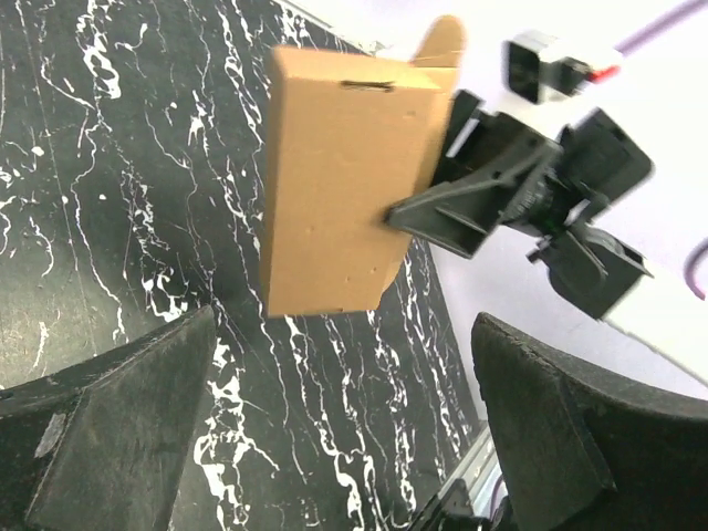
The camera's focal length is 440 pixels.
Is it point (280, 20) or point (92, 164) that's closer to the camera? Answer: point (92, 164)
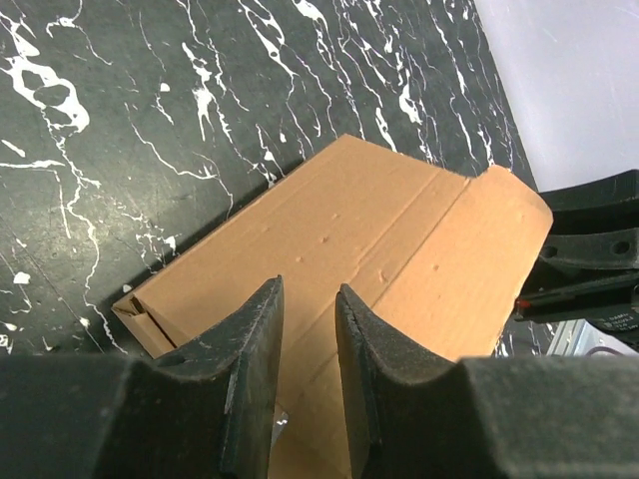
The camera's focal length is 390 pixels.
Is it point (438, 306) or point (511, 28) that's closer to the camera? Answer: point (438, 306)
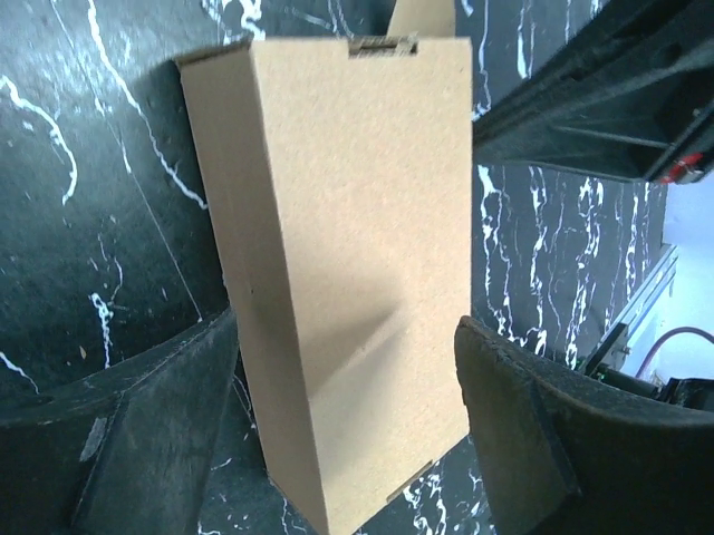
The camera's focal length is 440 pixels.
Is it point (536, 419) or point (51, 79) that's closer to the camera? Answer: point (536, 419)
